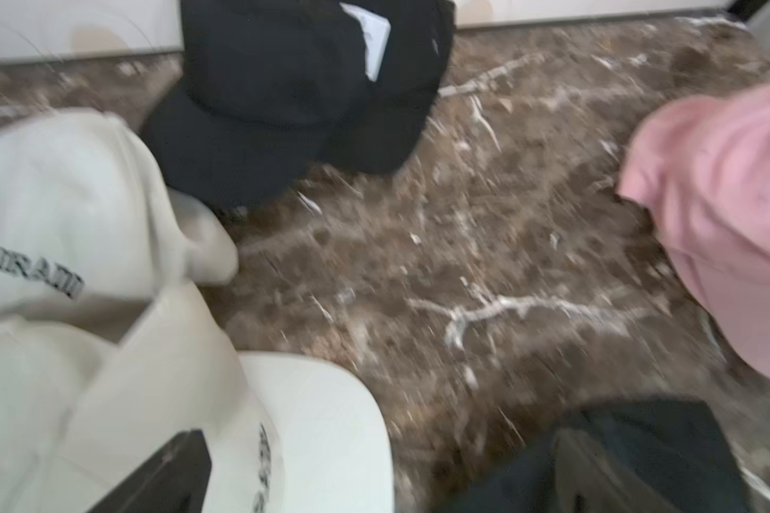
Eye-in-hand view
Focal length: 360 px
Prompt: Of the pink cap near (x=757, y=174) or the white brim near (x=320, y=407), which would a left-moving sweep hit last?
A. the pink cap B. the white brim
Response: B.

Prompt: If you spun the picture half a turn, which of the white brim or the pink cap near (x=757, y=174) would sit lower in the frame?
A. the pink cap B. the white brim
Response: A.

Prompt: Does nudging the white brim on its left side, as the camera sees it, move it farther or closer, relative to the pink cap near (x=757, y=174)?
A. farther B. closer
Response: B.

Prompt: With y pointing up, when moving the mouse from the pink cap near (x=757, y=174) to the white brim, is the vertical offset negative or positive?
A. positive B. negative
Response: B.

